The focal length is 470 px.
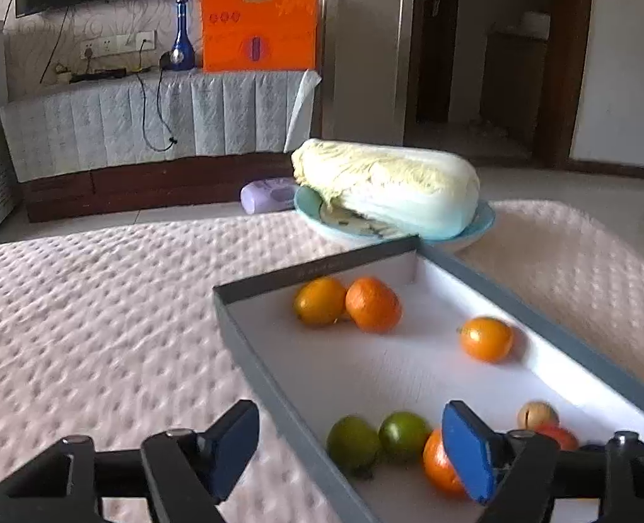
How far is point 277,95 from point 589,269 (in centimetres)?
139.4

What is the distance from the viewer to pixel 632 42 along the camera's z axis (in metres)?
2.063

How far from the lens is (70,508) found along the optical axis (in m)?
0.062

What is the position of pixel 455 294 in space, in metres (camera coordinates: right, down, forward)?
(0.101, 0.024, 0.347)

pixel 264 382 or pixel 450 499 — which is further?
pixel 264 382

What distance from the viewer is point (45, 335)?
1.047 feet

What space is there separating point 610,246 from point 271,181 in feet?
4.539

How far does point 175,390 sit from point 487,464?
0.223 metres

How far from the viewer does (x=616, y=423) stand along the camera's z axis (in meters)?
0.231

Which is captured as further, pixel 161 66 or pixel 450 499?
pixel 161 66

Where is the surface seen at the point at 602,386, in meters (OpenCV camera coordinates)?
(0.168, 0.073, 0.239)

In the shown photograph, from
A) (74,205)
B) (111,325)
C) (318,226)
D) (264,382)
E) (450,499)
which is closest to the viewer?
(450,499)

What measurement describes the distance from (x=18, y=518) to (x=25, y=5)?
2243 mm

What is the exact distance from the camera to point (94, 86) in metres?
1.517

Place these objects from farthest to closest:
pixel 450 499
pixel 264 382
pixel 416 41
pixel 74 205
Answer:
1. pixel 416 41
2. pixel 74 205
3. pixel 264 382
4. pixel 450 499

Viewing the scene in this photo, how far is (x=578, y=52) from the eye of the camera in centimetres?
209.6

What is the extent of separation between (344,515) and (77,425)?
16.9 centimetres

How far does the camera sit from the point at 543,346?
0.912 ft

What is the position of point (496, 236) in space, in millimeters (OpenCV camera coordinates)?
(184, -28, 475)

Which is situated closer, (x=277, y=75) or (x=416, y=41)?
(x=277, y=75)

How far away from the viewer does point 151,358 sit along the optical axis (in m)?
0.304

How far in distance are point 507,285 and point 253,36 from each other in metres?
1.445

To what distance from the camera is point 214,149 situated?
1674mm
